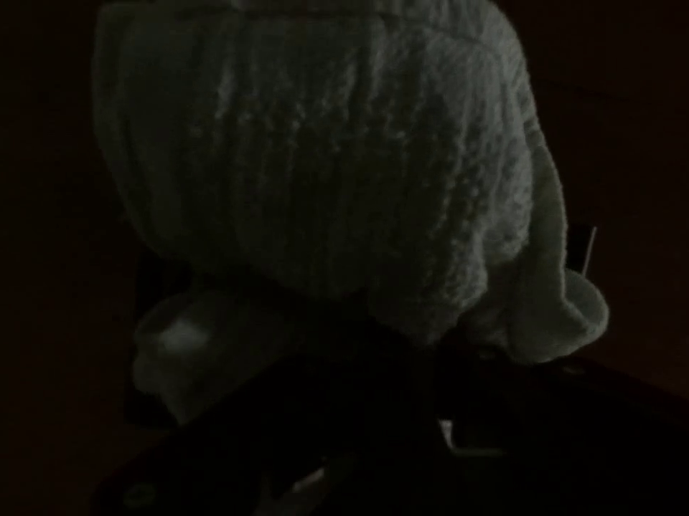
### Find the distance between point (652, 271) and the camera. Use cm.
32.3 centimeters

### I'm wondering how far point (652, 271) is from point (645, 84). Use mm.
107 millimeters

